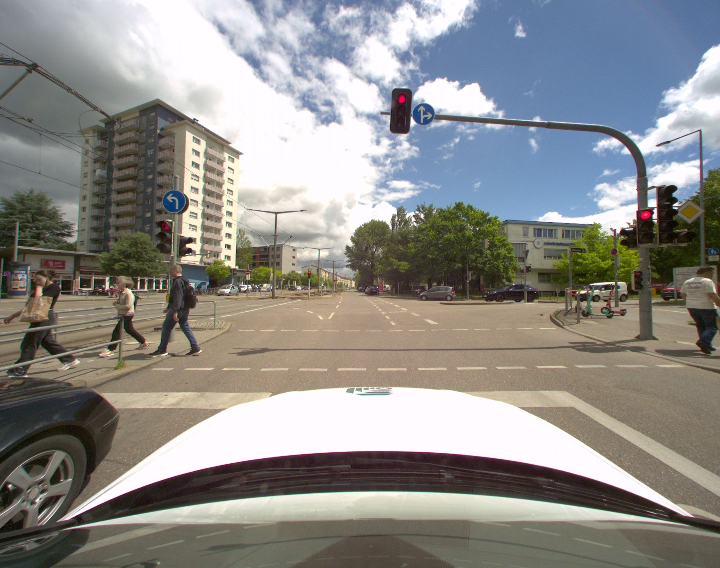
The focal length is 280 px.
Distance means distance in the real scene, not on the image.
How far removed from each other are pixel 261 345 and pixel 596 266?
41521mm

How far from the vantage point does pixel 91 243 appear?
6938 cm

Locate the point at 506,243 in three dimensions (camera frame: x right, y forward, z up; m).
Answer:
(18.68, 35.44, 5.04)

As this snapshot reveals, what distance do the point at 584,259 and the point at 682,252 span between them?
2110 centimetres

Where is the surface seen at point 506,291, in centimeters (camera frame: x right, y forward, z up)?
(1252, 2380, -67)

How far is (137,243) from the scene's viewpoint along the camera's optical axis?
4091 cm

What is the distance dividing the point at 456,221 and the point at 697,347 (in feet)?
112

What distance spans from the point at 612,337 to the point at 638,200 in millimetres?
3400

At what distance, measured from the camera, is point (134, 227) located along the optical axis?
209 ft

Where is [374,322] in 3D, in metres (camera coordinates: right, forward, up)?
(0.58, 11.07, -1.48)

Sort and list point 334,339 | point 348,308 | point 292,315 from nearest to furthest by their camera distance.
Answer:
1. point 334,339
2. point 292,315
3. point 348,308

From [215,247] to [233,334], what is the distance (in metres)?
65.9

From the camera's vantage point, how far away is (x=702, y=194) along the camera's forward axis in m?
16.0

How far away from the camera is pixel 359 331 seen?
8918mm

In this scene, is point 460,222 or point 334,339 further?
point 460,222

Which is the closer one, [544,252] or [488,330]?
[488,330]

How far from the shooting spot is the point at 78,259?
42.7 meters

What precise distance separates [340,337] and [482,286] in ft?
131

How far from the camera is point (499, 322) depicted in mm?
10293

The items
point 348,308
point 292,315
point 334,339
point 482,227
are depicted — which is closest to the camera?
point 334,339

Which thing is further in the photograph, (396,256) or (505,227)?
(396,256)

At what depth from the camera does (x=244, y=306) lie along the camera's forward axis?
2086cm

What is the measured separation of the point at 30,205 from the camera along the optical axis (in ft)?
172
